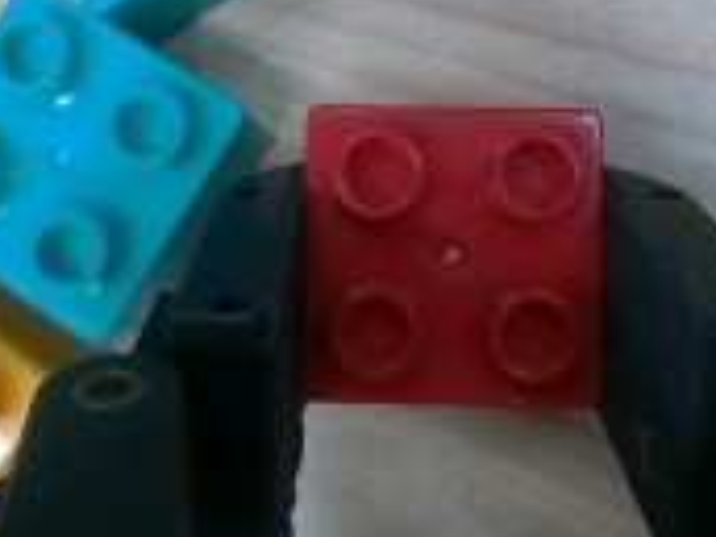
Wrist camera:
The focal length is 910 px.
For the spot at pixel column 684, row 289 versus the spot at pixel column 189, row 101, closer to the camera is the spot at pixel column 684, row 289.
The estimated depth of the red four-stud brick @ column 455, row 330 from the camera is 9.1 centimeters.
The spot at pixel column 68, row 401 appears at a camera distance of 6.9 centimeters.
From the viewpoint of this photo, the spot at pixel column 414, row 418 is 11.8 centimeters away.
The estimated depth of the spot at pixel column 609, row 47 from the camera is 11.6 centimeters.
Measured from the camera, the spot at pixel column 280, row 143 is 12.0 centimeters away.
